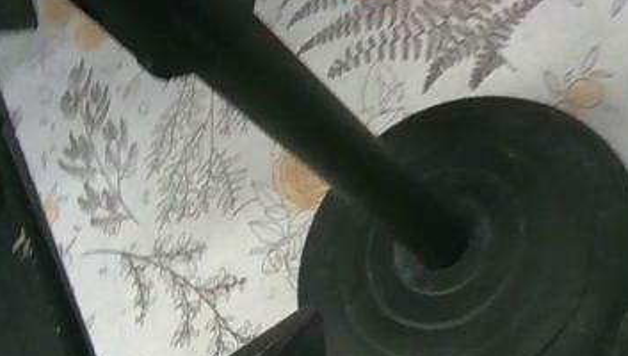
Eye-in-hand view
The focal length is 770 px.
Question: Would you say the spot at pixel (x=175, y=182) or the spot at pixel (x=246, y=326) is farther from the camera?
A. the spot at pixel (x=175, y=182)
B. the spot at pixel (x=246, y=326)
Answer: A

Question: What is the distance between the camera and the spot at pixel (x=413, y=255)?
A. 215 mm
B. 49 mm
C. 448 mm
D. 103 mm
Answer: A

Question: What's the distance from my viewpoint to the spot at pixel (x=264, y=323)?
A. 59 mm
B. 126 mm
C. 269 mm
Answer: C

